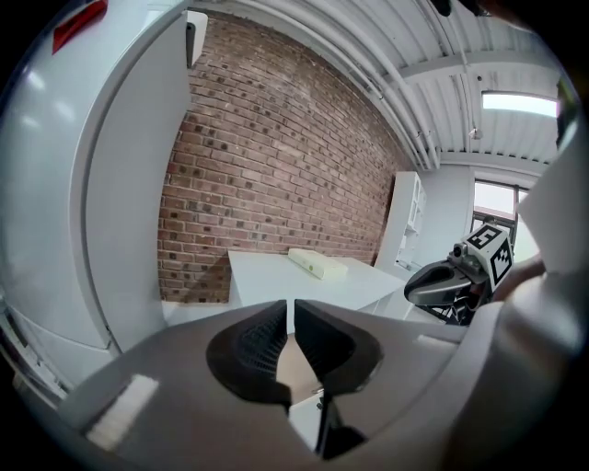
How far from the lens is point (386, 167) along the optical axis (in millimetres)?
1480

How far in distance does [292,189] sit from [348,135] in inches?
31.13

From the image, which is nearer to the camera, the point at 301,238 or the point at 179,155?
the point at 179,155

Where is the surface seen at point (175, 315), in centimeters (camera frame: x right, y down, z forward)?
(-74.2, 53.6, 65.8)

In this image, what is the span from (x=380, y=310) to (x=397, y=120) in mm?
2219

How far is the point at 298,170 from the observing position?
35.67 inches

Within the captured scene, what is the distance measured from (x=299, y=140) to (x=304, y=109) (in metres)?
0.26

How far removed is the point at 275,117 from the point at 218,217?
72.2cm

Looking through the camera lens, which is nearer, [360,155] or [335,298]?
[335,298]

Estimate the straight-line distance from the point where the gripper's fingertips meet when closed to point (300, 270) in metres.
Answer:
0.69

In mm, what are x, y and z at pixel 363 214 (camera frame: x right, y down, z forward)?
(768, -183, 1380)

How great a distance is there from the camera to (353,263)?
1188 millimetres

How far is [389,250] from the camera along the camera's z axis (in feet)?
4.96

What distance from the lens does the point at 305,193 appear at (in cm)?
97.3

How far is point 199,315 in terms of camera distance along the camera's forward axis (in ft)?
2.43

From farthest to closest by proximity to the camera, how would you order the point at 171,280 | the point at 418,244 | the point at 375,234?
the point at 418,244, the point at 375,234, the point at 171,280

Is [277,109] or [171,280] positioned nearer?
[171,280]

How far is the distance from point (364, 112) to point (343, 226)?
1.28 m

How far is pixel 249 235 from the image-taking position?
0.84 m

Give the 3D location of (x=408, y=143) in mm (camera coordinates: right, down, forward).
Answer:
(1927, -1451, 1652)

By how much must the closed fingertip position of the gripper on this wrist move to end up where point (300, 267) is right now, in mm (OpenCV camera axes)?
(49, 161, 713)

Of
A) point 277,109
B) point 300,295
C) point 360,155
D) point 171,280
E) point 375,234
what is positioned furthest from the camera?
point 375,234

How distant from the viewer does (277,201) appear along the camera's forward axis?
0.88m

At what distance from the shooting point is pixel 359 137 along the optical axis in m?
1.14

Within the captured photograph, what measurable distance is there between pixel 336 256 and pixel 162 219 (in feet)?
4.48

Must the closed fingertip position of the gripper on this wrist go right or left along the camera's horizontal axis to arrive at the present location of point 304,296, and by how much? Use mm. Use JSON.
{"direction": "right", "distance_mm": 44}

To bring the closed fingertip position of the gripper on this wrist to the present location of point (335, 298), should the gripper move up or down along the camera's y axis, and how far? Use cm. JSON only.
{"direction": "down", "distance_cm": 23.3}
